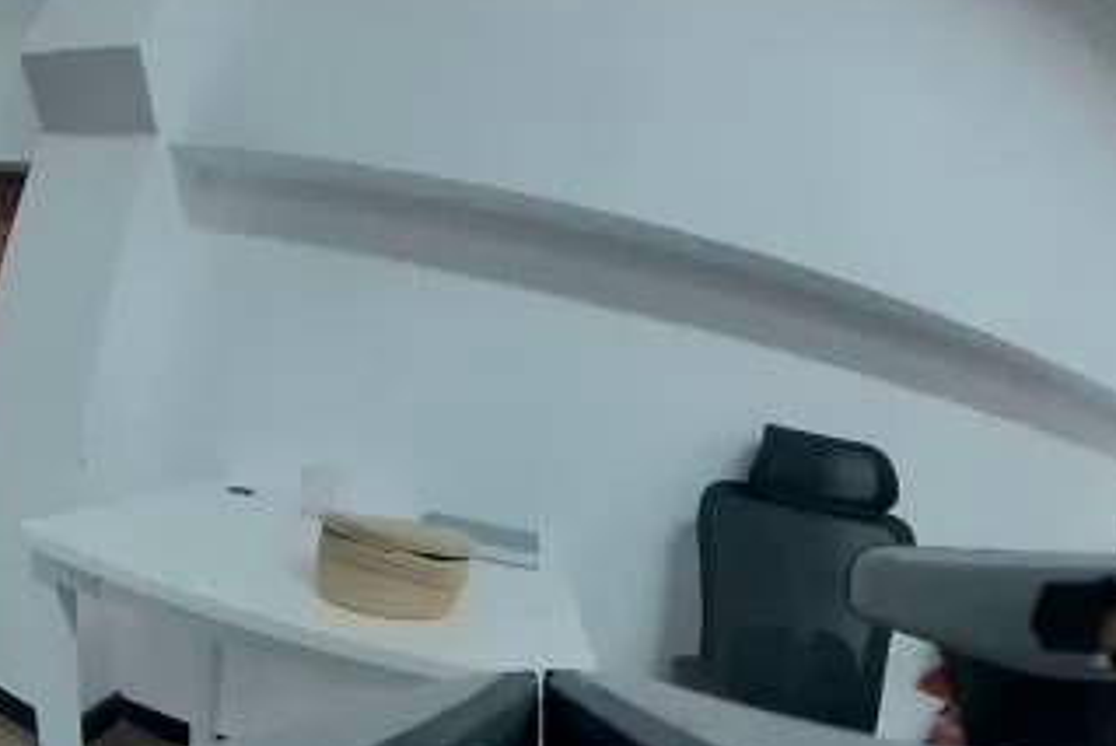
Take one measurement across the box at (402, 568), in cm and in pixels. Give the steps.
Actual size ~ 19.3 cm
Edges: (319, 561), (465, 575)
Size in the image = sqrt((465 - 319)**2 + (575 - 561)**2) = 147 px
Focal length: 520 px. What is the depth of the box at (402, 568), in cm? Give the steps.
Depth = focal length * actual size / size in the image = 520 * 19.3 / 147 = 68.3 cm
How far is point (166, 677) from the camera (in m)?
1.146
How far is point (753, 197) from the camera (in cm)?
105.0
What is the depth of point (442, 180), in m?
1.042
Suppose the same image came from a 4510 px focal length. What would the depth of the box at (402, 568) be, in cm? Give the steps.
Depth = focal length * actual size / size in the image = 4510 * 19.3 / 147 = 592.1 cm
